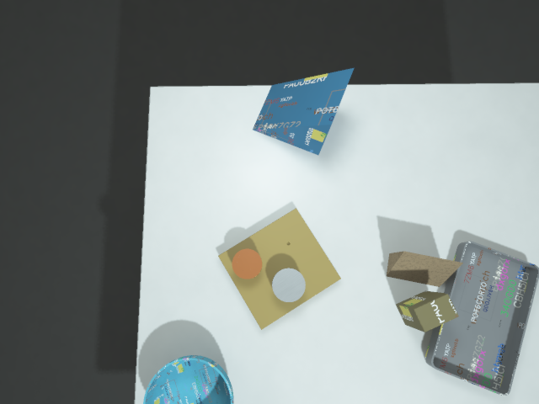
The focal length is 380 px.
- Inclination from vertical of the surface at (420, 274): 28°
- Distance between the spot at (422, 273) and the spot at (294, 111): 32.9 cm
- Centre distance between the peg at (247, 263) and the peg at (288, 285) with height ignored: 7.2 cm
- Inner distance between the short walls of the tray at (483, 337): 20.4 cm
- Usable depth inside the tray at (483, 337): 2.1 cm
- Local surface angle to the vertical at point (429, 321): 90°
